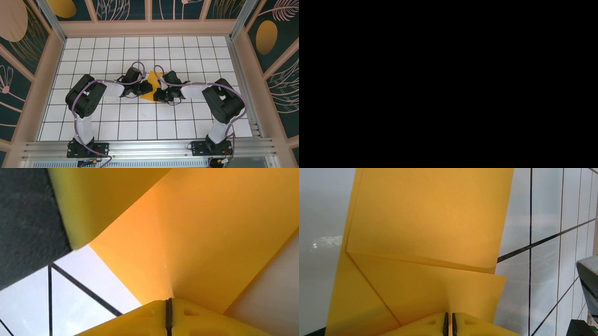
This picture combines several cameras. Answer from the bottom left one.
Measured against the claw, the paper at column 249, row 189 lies right.
